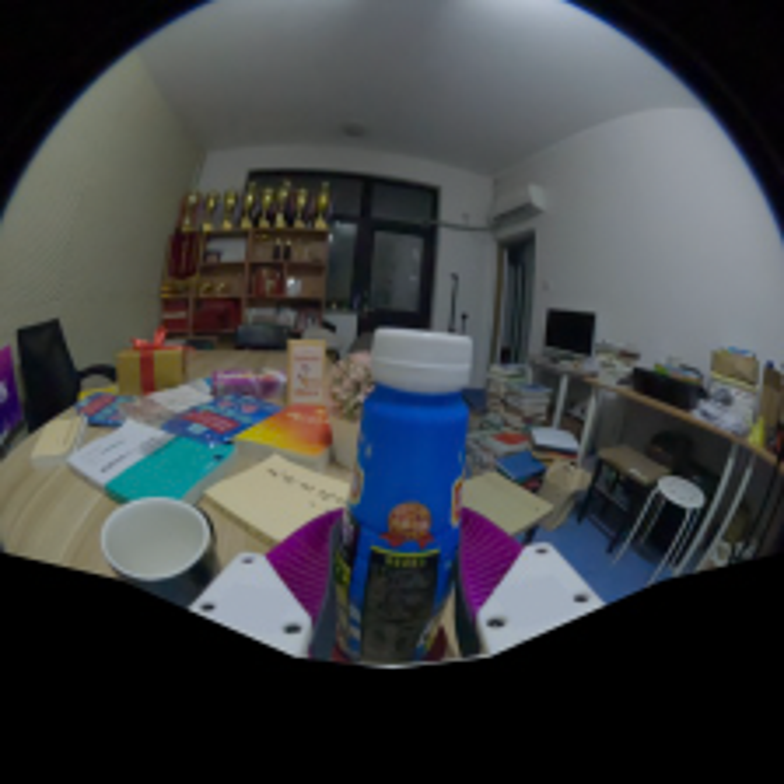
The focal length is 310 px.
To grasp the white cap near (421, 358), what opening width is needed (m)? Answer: 0.019 m.
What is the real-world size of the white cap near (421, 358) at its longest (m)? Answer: 0.032 m.
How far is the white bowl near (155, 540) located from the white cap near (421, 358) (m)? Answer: 0.196 m.
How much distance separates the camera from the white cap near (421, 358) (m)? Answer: 0.094 m.
